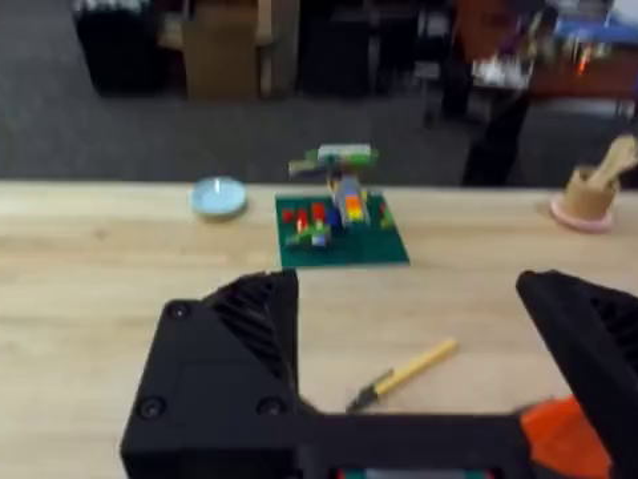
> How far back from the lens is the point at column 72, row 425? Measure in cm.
41.7
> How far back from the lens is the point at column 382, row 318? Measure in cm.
53.5
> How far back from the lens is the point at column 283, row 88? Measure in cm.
330.2
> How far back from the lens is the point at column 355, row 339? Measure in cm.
50.9
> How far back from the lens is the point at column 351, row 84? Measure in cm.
322.3
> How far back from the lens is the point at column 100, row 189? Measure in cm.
70.8
